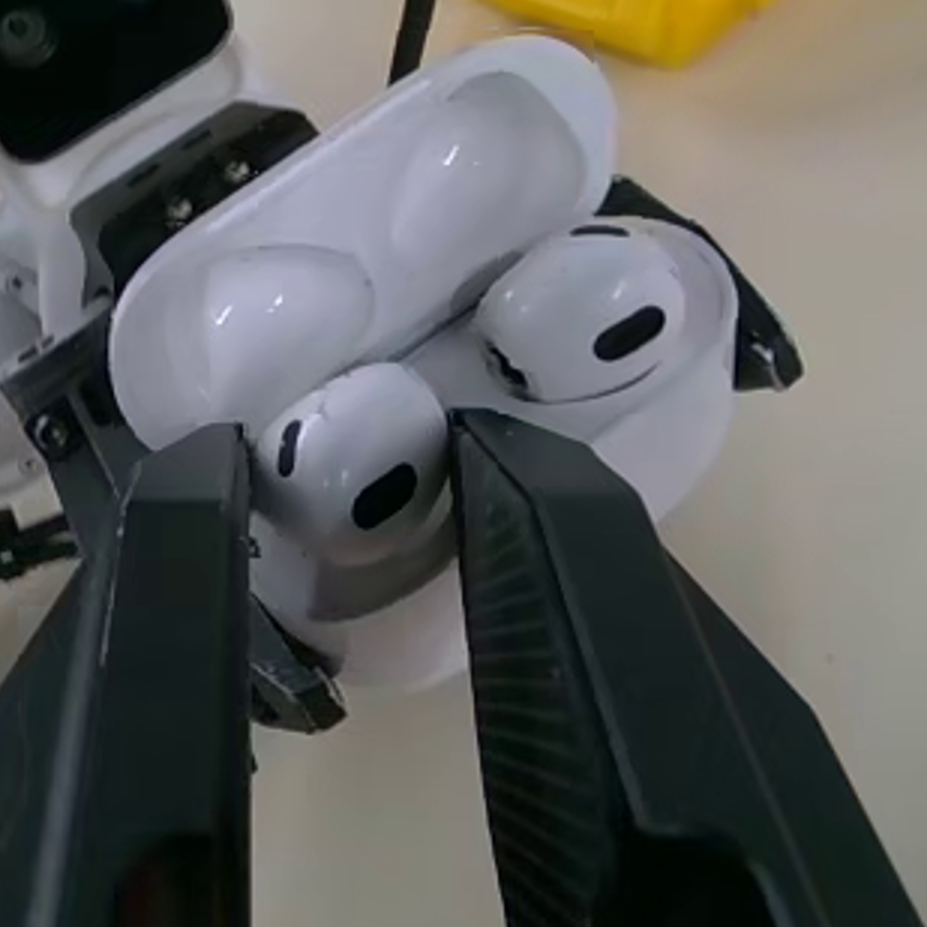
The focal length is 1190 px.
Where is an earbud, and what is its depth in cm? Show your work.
Location: (583, 322)
Endpoints: (483, 351), (678, 280)
Apparent size = sqrt((678 - 483)^2 + (351 - 280)^2) = 208 px
Real size ≈ 2.1 cm
Distance = focal length * real size / apparent size = 1190 * 2.1 / 208 = 12.0 cm
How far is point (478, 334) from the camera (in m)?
0.115
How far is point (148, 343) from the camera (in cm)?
11.2
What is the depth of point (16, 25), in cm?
16.7
